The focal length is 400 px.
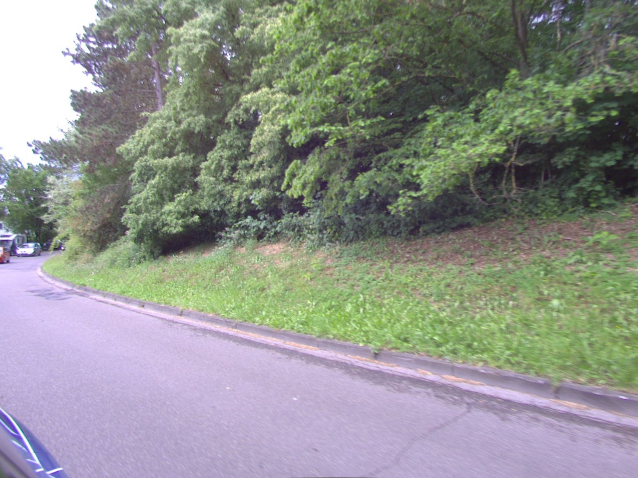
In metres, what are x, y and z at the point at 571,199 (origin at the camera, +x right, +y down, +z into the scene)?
(5.03, -0.76, 7.69)

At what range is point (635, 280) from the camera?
193 inches

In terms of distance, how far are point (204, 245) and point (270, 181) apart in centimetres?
530

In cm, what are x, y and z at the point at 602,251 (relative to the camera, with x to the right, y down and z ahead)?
(438, 19, 595)

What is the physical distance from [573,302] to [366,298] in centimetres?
318

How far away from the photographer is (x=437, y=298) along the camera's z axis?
6.19m

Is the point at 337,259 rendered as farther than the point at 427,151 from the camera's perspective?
Yes

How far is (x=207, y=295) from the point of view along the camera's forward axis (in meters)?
9.76

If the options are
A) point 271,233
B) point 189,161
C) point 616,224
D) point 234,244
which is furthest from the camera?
point 189,161

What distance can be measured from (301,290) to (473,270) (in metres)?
3.41

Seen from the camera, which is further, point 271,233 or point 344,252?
point 271,233

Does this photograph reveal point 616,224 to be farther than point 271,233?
No

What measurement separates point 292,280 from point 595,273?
225 inches

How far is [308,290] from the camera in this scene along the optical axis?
816cm

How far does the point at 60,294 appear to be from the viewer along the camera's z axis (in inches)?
627

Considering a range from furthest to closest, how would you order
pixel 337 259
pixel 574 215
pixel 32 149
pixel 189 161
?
pixel 32 149, pixel 189 161, pixel 337 259, pixel 574 215

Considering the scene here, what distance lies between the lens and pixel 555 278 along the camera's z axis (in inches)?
222

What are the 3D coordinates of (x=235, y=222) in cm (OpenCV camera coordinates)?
(-274, -51, 1323)

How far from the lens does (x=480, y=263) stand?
273 inches

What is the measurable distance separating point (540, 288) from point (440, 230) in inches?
148

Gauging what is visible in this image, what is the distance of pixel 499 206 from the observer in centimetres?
889

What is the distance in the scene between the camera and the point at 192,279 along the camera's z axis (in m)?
11.6

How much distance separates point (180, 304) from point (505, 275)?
7102mm
